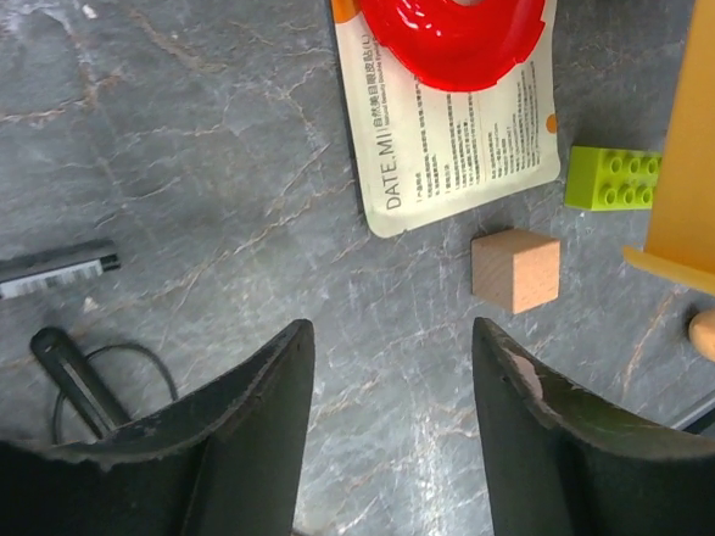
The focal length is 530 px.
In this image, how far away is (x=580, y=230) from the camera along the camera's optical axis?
289 millimetres

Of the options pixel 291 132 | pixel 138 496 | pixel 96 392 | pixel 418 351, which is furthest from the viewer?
pixel 418 351

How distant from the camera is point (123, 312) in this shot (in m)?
0.184

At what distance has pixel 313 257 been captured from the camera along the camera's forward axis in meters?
0.213

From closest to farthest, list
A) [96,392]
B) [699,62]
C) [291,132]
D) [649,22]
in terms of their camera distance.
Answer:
[699,62] < [96,392] < [291,132] < [649,22]

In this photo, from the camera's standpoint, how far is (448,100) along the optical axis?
0.220 m

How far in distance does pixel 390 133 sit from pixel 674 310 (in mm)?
274

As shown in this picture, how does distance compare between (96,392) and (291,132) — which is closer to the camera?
(96,392)

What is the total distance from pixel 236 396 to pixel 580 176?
0.231 metres

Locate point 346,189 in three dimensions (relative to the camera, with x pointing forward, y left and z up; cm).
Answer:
(21.2, 0.4, 3.2)

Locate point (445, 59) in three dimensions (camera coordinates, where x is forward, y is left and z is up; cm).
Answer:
(19.9, -3.4, 8.0)

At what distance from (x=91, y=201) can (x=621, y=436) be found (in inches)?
6.41

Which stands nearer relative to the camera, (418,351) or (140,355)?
(140,355)

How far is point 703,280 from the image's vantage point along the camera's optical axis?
139mm

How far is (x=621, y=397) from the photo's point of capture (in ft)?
1.160

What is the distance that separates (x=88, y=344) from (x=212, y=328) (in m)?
0.040

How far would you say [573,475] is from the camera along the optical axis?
2.36 inches

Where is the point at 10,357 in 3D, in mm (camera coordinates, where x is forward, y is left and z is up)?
(171, 107, -28)

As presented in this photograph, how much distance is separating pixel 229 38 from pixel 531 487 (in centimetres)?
16.3

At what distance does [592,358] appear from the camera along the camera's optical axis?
1.068ft

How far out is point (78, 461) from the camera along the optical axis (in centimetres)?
4.2

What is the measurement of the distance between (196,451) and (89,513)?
19 millimetres

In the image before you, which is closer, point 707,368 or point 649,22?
point 649,22
